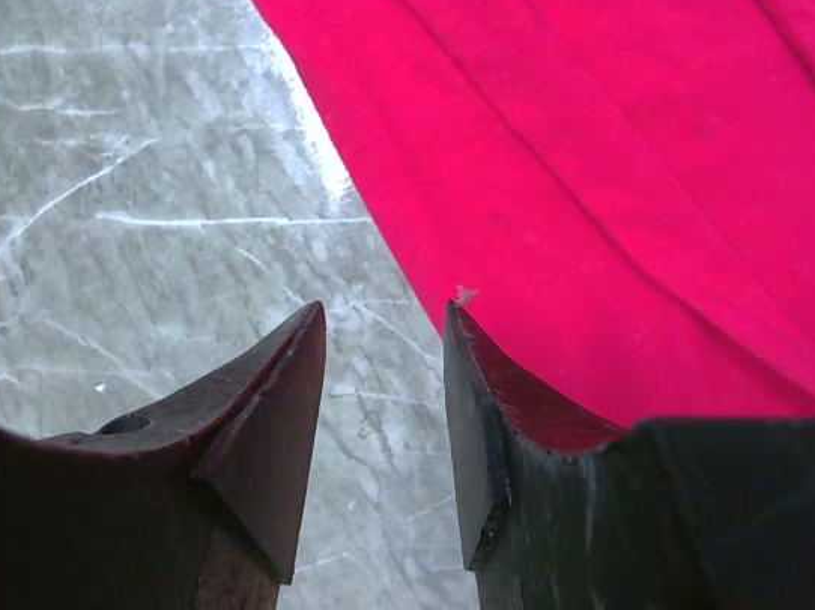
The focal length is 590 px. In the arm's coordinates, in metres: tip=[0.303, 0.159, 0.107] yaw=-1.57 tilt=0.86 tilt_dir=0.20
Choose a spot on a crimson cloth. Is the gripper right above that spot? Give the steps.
Crimson cloth: pixel (593, 98)
Going straight down, the gripper lands at: (442, 285)
Error right in the picture: about 0.057 m
Error up in the picture: about 0.071 m
Picture right, in the arm's axes = (cos(yaw), sin(yaw)) = (cos(-1.57), sin(-1.57)) = (0.001, -1.000)
Picture up, in the arm's axes = (-sin(yaw), cos(yaw)) = (1.000, 0.001)
Move = error right * picture right + error up * picture up = 0.057 * (0.001, -1.000) + 0.071 * (1.000, 0.001) = (0.071, -0.057) m
Target = tip + move = (0.303, 0.159) + (0.071, -0.057) = (0.374, 0.102) m
Distance to move = sqrt(0.071^2 + (-0.057)^2) = 0.091 m
Lined up (within 0.02 m)? 0.091 >= 0.02, so no
